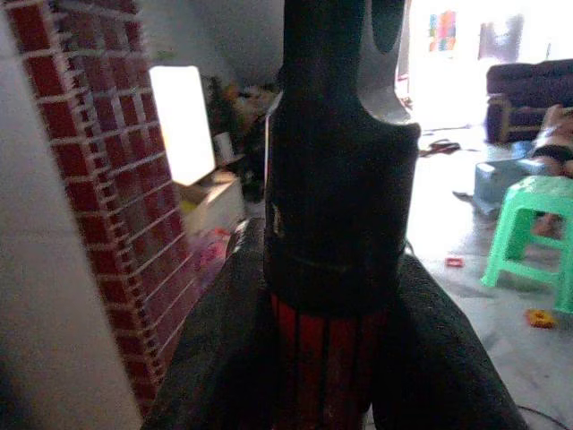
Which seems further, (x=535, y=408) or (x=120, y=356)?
(x=535, y=408)

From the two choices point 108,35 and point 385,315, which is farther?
point 108,35

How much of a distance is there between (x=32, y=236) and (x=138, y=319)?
0.603 ft

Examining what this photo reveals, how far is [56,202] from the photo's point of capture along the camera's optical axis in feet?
1.513

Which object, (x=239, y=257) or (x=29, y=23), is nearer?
(x=239, y=257)

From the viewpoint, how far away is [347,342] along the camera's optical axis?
6.1 cm

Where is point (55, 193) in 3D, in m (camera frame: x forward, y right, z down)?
(0.456, -0.293, -0.024)

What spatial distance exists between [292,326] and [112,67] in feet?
1.631

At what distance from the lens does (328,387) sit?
6.4 centimetres

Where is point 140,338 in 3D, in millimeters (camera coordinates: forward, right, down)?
(529, -216, 182)

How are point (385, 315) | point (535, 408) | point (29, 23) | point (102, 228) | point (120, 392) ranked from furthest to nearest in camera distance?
point (535, 408), point (120, 392), point (102, 228), point (29, 23), point (385, 315)

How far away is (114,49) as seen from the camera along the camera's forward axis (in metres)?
0.462

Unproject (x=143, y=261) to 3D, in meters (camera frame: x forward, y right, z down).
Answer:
(0.514, -0.204, 0.068)

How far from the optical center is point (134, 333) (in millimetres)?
528

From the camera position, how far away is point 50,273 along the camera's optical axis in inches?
20.56

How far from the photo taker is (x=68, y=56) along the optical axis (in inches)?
15.39

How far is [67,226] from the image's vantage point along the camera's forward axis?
47.3 cm

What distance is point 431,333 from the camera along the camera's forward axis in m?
0.058

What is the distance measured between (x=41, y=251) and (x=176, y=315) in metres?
0.221

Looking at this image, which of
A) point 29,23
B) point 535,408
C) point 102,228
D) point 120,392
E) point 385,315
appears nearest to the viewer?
point 385,315

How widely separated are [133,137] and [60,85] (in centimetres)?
11.6

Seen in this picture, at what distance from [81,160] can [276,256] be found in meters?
0.441
